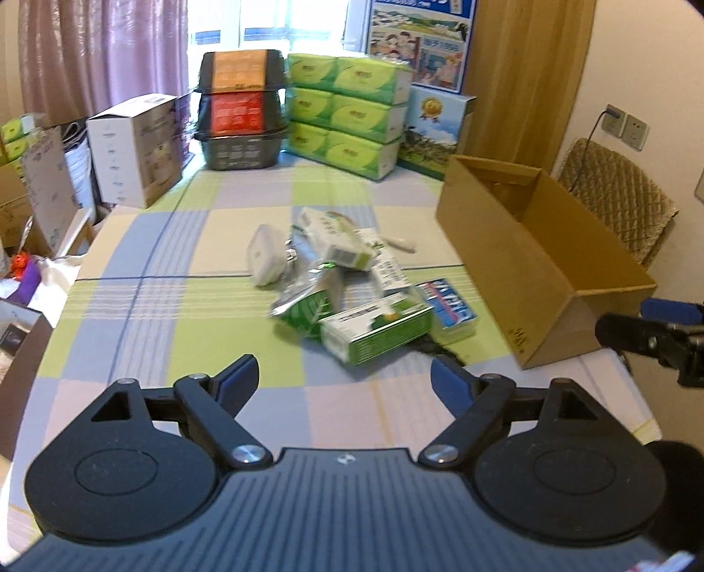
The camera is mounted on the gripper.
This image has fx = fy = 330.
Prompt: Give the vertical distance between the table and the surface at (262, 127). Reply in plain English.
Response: It's 99 mm up.

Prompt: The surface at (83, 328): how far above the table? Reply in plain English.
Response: It's 0 mm up.

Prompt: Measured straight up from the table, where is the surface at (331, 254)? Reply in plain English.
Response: It's 49 mm up.

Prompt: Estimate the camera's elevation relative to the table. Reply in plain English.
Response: The camera is at 295 mm.

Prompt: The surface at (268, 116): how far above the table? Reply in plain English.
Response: Its height is 120 mm.

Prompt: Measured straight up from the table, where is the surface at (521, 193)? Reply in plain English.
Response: Its height is 74 mm.

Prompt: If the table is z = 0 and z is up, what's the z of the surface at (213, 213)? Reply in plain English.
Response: It's 0 mm up.

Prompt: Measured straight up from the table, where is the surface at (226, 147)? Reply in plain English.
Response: It's 62 mm up.

